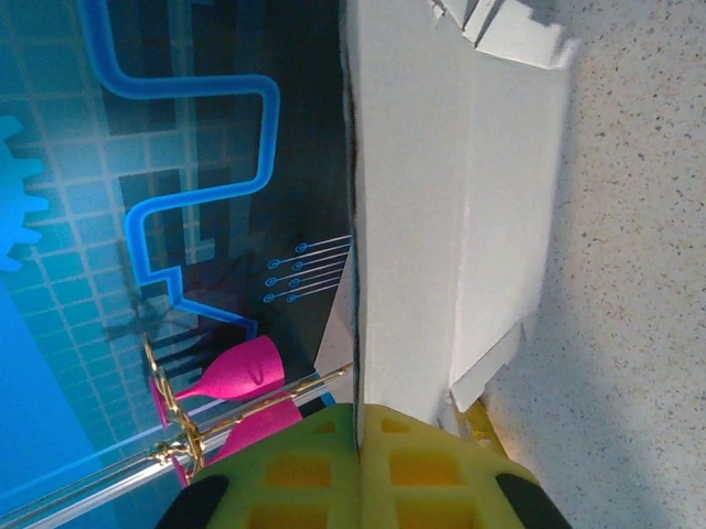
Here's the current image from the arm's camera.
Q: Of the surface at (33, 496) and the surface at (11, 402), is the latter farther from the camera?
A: Nope.
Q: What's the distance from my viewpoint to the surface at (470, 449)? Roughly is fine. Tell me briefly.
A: Maybe 71mm.
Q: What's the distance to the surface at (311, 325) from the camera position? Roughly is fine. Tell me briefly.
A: 764mm from the camera.
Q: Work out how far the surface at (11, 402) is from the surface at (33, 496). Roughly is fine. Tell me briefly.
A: 270mm or so.
